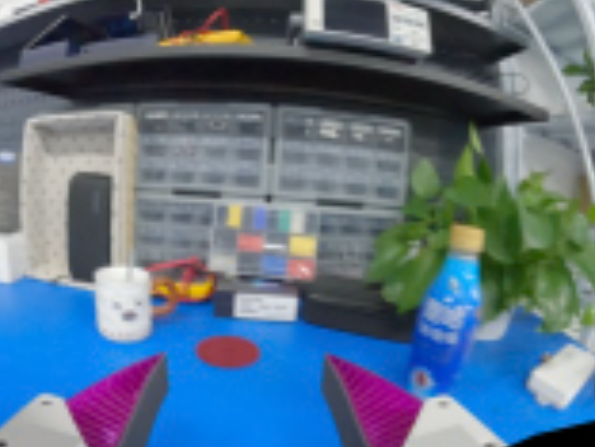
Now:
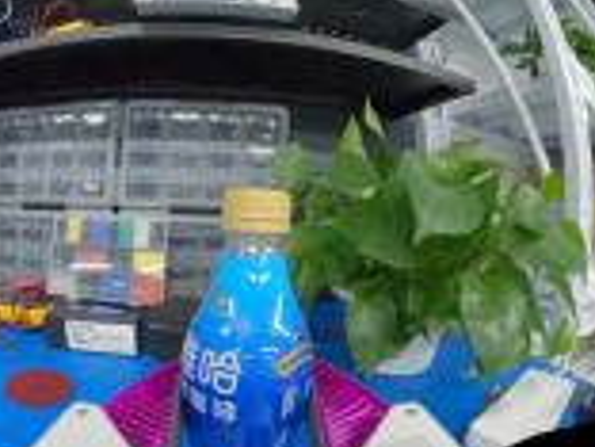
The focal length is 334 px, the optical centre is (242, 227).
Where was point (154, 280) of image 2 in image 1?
[307, 260]
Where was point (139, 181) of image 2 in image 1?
[291, 176]
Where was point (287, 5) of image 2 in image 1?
[424, 48]
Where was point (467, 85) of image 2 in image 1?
[542, 116]
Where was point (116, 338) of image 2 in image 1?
[279, 307]
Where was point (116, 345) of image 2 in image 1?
[278, 313]
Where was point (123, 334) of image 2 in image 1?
[286, 304]
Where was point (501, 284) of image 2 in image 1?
[557, 278]
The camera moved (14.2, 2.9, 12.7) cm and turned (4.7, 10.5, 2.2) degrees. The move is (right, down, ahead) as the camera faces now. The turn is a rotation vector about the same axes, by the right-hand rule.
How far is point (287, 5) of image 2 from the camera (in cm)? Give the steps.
In image 1: (424, 48)
Lens distortion: too large to triangulate
Depth ~ 36.1 cm
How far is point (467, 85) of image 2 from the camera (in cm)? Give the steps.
In image 1: (542, 116)
Lens distortion: too large to triangulate
Depth ~ 43.2 cm
